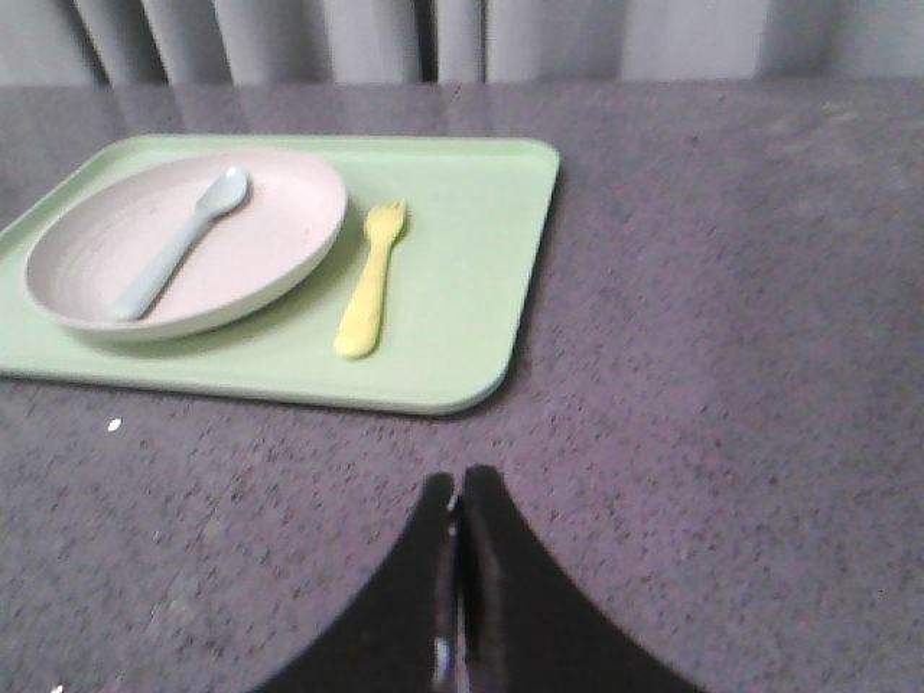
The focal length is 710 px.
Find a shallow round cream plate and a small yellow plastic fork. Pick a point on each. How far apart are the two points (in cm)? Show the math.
Shallow round cream plate: at (262, 249), depth: about 46.4 cm
Small yellow plastic fork: at (357, 332), depth: about 38.7 cm
Difference across the image: about 9.1 cm
Depth difference = 46.4 - 38.7 = 7.7 cm
Distance = sqrt(difference across the image^2 + depth difference^2) = sqrt(9.1^2 + 7.7^2) = 11.9 cm
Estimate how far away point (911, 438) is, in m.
0.306
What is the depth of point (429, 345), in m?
0.381
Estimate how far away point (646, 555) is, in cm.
27.7
